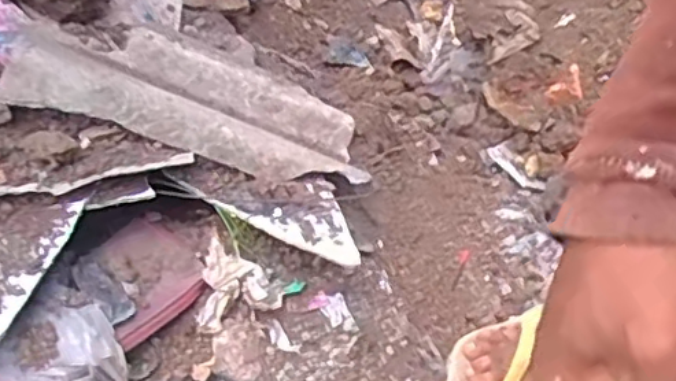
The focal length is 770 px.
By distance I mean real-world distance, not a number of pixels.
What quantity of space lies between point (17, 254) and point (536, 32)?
0.689 m

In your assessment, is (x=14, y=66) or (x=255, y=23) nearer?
(x=14, y=66)

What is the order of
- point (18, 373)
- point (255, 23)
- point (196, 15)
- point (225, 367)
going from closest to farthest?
1. point (18, 373)
2. point (225, 367)
3. point (196, 15)
4. point (255, 23)

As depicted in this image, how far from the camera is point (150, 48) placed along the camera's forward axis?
66.9 cm

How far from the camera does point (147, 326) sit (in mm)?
600

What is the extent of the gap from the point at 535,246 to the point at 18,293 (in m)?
0.553

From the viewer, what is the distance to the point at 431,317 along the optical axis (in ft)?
2.440

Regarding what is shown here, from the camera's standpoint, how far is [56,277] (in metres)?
0.602

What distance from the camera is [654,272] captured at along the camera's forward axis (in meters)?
0.277

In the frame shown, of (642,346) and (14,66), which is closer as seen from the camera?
(642,346)

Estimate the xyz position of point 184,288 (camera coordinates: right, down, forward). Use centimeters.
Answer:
(-12.8, 8.2, 63.0)

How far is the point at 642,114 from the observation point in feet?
0.957

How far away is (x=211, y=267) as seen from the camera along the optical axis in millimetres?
644

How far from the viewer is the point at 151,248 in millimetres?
652

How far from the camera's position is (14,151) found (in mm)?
587

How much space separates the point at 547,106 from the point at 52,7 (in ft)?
1.939

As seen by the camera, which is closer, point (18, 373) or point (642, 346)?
point (642, 346)

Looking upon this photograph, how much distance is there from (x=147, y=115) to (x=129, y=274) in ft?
0.436

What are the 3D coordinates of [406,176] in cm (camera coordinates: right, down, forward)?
(7.1, -1.5, 80.8)

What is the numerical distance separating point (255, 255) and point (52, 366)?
0.646ft

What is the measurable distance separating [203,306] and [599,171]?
0.417 m

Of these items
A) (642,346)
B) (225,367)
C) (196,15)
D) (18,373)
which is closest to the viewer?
(642,346)

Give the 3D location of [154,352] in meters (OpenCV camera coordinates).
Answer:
(-0.151, 0.134, 0.618)
